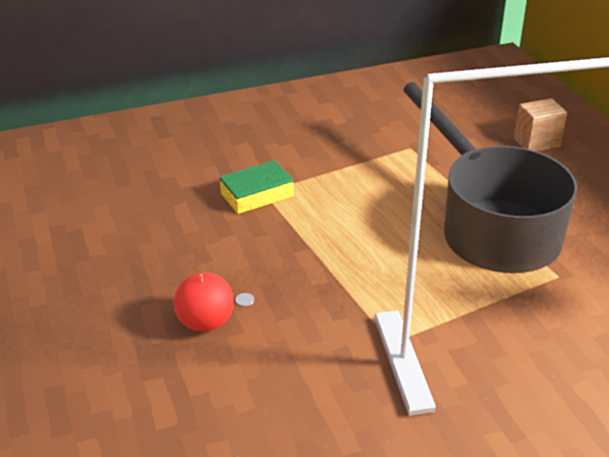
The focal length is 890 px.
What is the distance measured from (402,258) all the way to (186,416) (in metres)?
0.383

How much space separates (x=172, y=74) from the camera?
1603 millimetres

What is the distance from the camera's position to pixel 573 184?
1196mm

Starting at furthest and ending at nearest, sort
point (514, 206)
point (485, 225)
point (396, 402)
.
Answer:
point (514, 206) > point (485, 225) > point (396, 402)

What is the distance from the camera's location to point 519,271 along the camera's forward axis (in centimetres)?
119.0

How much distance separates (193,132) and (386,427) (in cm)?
67.9

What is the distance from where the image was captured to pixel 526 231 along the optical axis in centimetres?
114.7

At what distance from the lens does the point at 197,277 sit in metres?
1.088

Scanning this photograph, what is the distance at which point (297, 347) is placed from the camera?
1086mm

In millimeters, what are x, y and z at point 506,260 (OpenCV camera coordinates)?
(267, 42, 1178)

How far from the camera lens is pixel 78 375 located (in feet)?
3.446

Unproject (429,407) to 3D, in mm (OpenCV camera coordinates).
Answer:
(139, 200, 995)

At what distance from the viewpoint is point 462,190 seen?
1.286 meters

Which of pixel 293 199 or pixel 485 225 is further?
pixel 293 199

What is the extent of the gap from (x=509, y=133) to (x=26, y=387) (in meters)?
0.864

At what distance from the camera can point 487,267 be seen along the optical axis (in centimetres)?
119.4

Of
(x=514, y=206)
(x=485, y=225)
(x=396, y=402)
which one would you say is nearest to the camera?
(x=396, y=402)

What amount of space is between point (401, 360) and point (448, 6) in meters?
0.904

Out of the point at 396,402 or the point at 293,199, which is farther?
the point at 293,199

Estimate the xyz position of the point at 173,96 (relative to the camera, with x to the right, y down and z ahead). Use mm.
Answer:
(-238, -240, 1629)

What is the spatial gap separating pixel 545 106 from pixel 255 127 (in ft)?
1.548

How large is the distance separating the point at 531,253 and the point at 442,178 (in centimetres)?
24.2
